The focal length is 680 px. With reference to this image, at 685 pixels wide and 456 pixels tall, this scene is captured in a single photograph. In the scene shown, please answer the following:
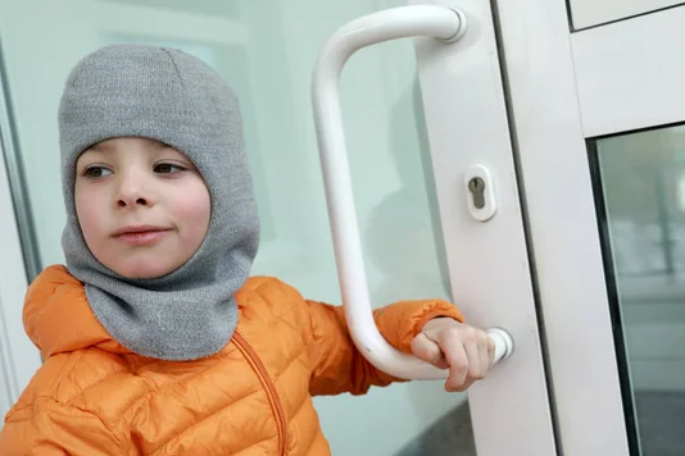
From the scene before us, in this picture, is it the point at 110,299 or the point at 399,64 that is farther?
the point at 399,64

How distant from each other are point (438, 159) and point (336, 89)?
0.48 feet

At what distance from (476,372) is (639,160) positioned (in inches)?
10.4

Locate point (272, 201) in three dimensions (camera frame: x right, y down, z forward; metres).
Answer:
(-0.10, -0.04, 0.99)

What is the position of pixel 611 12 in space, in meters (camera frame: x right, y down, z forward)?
(0.26, -0.21, 0.67)

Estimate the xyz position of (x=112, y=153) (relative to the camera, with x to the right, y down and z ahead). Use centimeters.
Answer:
(-22, -7, 65)

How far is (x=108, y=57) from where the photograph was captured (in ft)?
2.21

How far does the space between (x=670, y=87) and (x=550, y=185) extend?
0.14m

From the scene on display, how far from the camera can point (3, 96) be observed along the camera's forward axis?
1216 millimetres

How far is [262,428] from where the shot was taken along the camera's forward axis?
26.2 inches

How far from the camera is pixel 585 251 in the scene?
2.33 feet

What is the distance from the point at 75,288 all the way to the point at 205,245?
0.13 meters

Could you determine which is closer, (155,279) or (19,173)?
(155,279)

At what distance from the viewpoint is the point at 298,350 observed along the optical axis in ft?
2.45

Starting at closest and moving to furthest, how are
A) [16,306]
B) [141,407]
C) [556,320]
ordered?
1. [141,407]
2. [556,320]
3. [16,306]

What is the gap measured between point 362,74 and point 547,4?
243mm

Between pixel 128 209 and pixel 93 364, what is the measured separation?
0.15m

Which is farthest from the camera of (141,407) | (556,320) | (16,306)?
(16,306)

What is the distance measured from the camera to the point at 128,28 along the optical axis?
1.07 metres

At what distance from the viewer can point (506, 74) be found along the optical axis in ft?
2.40

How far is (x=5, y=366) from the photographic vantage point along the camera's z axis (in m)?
1.17

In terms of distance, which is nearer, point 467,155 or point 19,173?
point 467,155

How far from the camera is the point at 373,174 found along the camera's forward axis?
0.86 metres
